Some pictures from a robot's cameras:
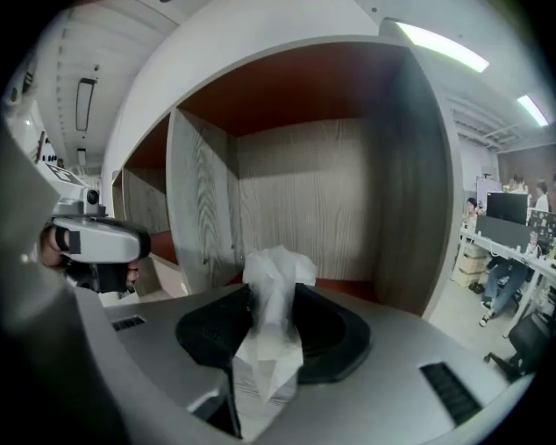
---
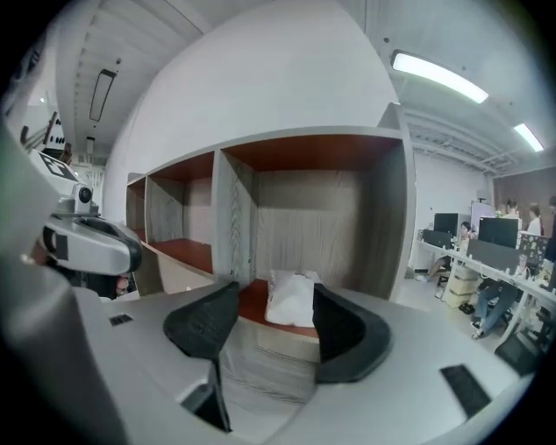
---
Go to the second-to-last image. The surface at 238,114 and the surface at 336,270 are 28.4 centimetres apart.
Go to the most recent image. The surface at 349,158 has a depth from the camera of 18.4 centimetres.
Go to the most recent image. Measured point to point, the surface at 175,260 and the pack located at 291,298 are 25.9 centimetres apart.
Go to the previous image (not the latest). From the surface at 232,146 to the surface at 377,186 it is 24.9 centimetres.
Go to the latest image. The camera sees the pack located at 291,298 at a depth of 17.8 centimetres.
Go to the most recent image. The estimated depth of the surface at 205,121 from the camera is 34.9 centimetres.
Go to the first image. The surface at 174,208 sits 13.1 centimetres from the camera.
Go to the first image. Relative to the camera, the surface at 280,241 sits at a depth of 22.7 centimetres.
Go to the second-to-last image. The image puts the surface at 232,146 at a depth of 21.7 centimetres.
